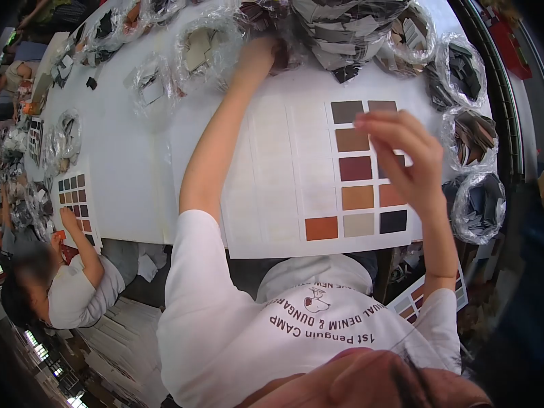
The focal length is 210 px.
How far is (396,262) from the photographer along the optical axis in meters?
0.784

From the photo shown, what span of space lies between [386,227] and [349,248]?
0.095 metres

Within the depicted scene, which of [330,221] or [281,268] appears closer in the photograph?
[330,221]

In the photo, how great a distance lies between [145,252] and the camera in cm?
90.2

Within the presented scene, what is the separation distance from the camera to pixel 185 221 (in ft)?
0.842

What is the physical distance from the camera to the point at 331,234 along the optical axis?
0.429 m

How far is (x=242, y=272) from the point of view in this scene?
151.3 cm

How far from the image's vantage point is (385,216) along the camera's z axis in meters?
0.399

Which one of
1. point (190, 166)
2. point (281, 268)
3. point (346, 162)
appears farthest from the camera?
point (281, 268)

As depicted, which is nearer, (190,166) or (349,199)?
(190,166)

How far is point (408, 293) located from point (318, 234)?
56.7cm

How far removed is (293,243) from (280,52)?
1.357 ft

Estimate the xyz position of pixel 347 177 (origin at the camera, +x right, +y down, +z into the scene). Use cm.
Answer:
(15.5, -5.5, 40.5)

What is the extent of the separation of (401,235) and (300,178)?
0.265 metres

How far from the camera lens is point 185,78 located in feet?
1.194

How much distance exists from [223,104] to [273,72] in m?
0.161

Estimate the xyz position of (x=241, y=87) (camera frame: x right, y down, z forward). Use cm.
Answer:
(-4.9, -19.5, 30.9)

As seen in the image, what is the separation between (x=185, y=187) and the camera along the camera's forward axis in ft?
0.948

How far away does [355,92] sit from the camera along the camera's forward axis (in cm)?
37.1

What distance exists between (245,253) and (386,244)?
32.7 centimetres

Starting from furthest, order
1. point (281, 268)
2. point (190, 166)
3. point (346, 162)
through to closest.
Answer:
1. point (281, 268)
2. point (346, 162)
3. point (190, 166)

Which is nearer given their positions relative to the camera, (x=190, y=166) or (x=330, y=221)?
(x=190, y=166)

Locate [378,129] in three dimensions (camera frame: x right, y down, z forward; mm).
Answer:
(94, -65, 157)
